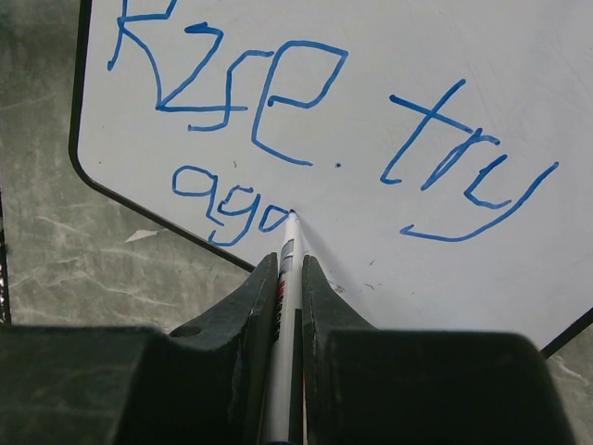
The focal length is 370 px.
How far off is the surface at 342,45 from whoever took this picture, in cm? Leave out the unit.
15.8
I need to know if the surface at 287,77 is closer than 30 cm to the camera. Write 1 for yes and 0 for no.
1
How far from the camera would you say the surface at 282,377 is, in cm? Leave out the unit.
9.1
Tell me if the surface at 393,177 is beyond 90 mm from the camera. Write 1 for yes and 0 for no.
1
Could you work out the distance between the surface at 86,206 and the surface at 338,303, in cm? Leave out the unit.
25.9
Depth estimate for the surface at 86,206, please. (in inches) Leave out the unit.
11.1
